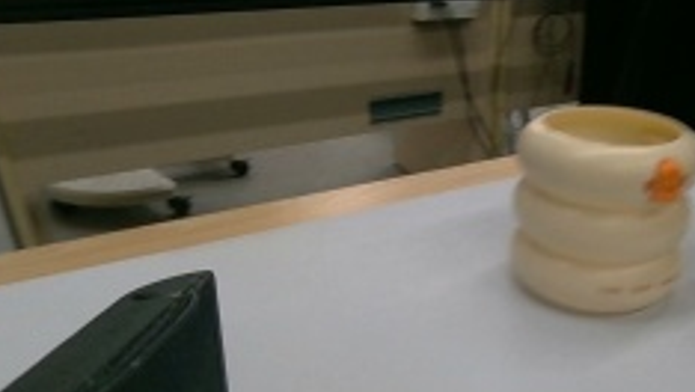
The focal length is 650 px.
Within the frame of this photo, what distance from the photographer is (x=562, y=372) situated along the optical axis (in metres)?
0.304

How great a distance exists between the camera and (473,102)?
175.8 cm

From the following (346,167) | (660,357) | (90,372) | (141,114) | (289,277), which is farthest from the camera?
(346,167)

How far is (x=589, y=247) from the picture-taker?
0.329 metres

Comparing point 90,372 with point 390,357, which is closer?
point 90,372

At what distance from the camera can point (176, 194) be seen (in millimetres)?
2136

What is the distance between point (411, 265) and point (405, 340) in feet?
0.267

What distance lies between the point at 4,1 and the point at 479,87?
1.113 meters

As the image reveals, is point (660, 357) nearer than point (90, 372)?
No

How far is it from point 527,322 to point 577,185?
83 millimetres

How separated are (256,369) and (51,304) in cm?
14.3

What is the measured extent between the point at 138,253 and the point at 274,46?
1.080 metres

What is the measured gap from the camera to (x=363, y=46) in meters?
1.582

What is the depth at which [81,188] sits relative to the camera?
1923 mm

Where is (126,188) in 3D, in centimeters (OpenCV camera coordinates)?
(-61.6, -1.5, 195.4)

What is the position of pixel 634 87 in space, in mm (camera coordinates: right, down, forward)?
(679, -260, 1474)

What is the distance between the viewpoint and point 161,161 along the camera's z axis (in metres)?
1.514

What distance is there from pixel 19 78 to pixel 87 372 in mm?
1422

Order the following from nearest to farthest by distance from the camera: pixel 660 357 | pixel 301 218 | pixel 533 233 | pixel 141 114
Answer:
pixel 660 357, pixel 533 233, pixel 301 218, pixel 141 114

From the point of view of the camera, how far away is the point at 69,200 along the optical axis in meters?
1.951

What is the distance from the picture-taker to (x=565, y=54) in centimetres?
181.4

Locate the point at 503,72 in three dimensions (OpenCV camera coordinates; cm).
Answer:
(43.0, -33.8, 176.2)

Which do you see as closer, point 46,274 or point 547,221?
point 547,221
